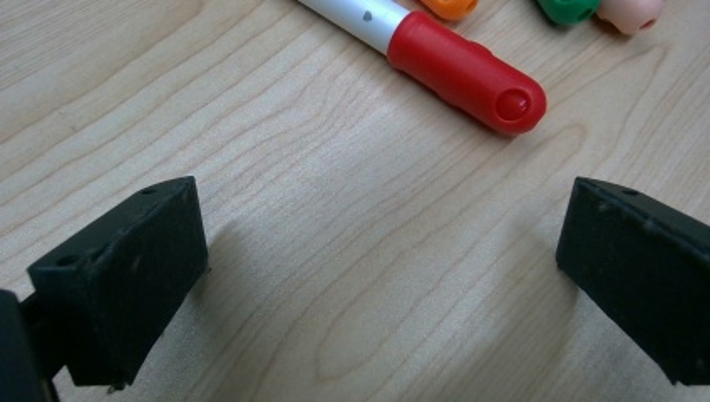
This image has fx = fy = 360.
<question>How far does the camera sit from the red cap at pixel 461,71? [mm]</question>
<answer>100 millimetres</answer>
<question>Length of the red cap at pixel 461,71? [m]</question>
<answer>0.046 metres</answer>
